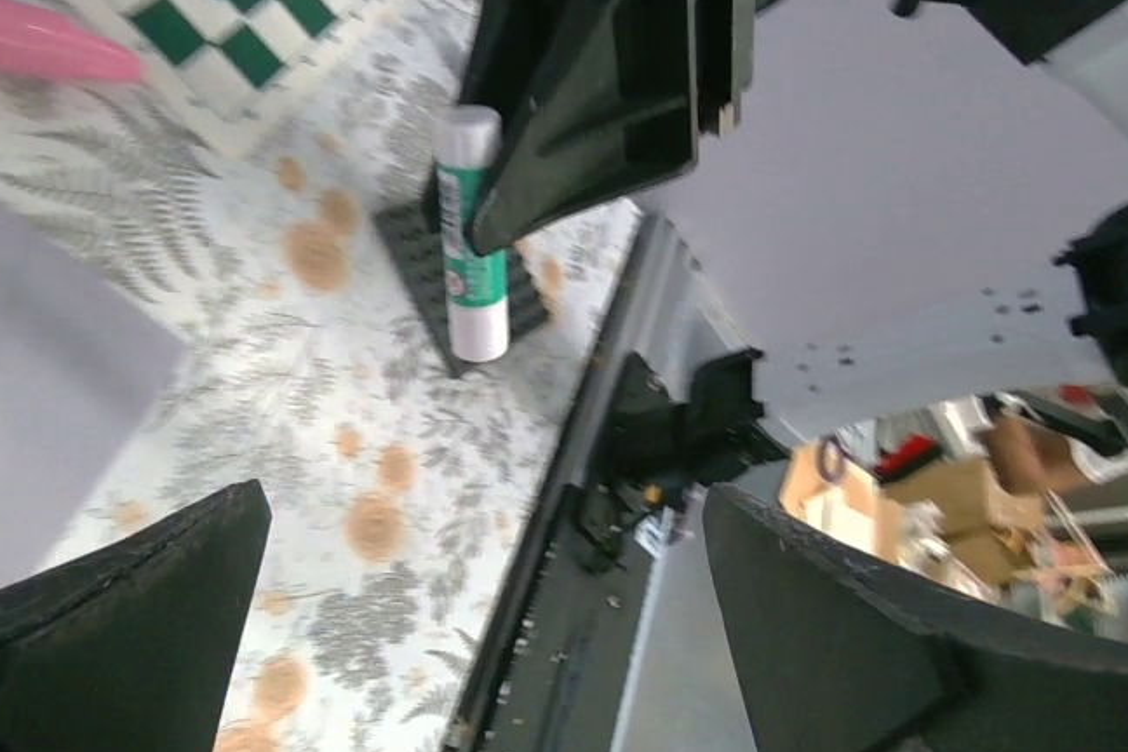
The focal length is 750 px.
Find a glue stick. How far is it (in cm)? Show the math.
Position in the image: (469, 129)
Endpoints: (466, 106), (477, 362)
Span in the image = √((477 − 466)² + (362 − 106)²) = 256 px
Physical span ≈ 8.1 cm
Depth = focal length × physical span ÷ span in the image = 750 × 8.1 ÷ 256 = 23.7 cm
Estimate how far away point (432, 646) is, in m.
0.463
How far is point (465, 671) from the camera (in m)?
0.476
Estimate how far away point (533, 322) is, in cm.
59.7
